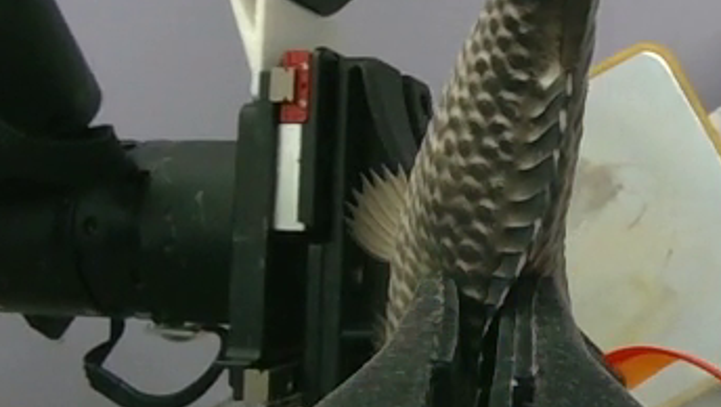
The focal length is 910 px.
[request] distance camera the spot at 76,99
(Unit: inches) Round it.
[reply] Somewhere near 11 inches.
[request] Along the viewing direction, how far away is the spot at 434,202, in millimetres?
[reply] It's about 134 millimetres away.
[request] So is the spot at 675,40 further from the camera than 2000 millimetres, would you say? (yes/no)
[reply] no
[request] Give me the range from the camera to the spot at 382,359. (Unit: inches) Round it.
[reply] 4 inches or so.
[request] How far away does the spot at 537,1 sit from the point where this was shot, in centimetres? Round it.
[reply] That's 12 centimetres.
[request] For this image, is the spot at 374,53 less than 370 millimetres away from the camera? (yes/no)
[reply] no
